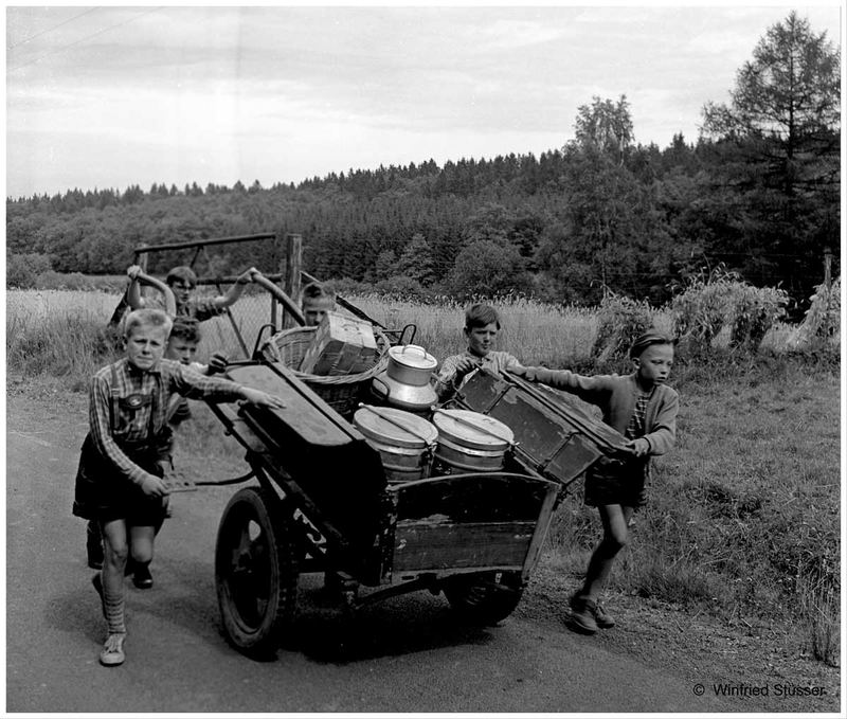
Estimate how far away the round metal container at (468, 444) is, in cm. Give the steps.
Opposite edges: (437, 439), (514, 439)
Physical size ≈ 35.7 cm
Size in pixels = 514 − 437 = 77 px
Focal length ≈ 910 px
Depth = focal length × physical size / size in pixels = 910 × 35.7 / 77 = 421.9 cm
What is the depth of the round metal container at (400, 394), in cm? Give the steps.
Opposite edges: (371, 385), (438, 402)
Physical size ≈ 36.0 cm
Size in pixels = √((438 − 371)² + (402 − 385)²) = 69 px
Depth = focal length × physical size / size in pixels = 910 × 36.0 / 69 = 474.8 cm
